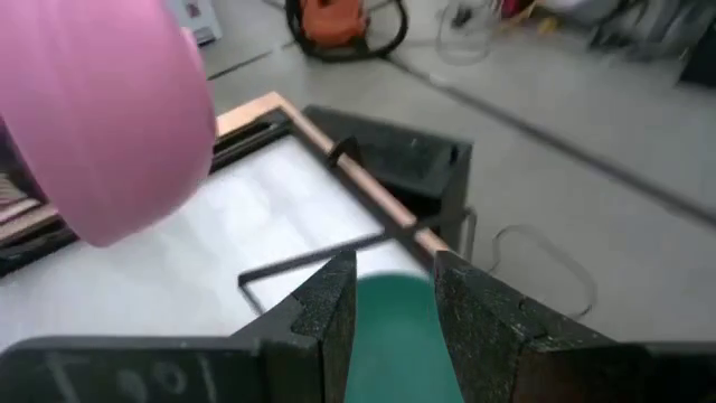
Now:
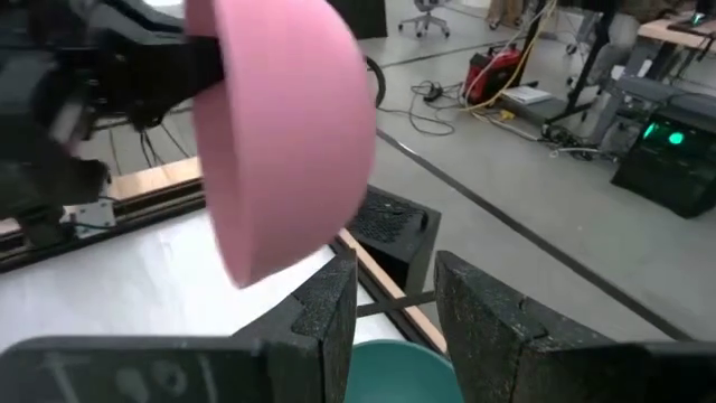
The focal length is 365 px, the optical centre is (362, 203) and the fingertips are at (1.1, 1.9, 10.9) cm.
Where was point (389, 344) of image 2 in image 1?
[399, 276]
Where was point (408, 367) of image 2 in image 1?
[418, 299]
